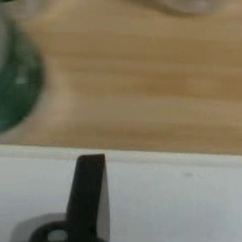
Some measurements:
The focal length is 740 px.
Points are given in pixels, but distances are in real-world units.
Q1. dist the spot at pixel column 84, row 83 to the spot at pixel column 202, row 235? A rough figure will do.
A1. 4 in

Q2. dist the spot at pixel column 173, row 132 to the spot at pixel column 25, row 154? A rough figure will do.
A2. 3 in

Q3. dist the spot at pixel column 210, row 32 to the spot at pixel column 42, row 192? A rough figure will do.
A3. 5 in

